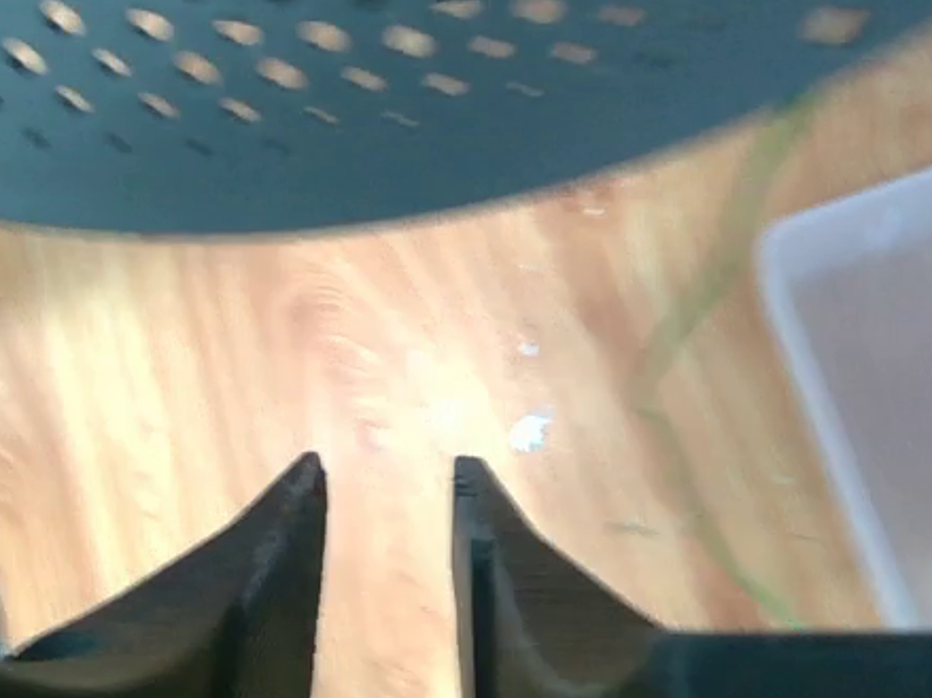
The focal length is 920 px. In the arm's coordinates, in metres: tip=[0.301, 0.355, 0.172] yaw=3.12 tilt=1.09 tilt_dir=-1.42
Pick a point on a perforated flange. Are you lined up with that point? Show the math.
Perforated flange: pixel (190, 41)
Spot straight below the gripper: (561, 510)
Error right in the image: about 0.016 m (measured in the arm's xy plane; from this camera angle, the point appears left of the landing spot)
Error up in the image: about 0.026 m
Image right, in the arm's axes = (cos(yaw), sin(yaw)) = (cos(3.12), sin(3.12)) = (-1.000, 0.022)
Image up, in the arm's axes = (-sin(yaw), cos(yaw)) = (-0.022, -1.000)
Move = error right * image right + error up * image up = 0.016 * (-1.000, 0.022) + 0.026 * (-0.022, -1.000) = (-0.017, -0.026) m
New position = tip + move = (0.301, 0.355) + (-0.017, -0.026) = (0.284, 0.329) m
Distance to move = sqrt((-0.017)^2 + (-0.026)^2) = 0.031 m
Lined up (within 0.02 m)? 0.031 >= 0.02, so no
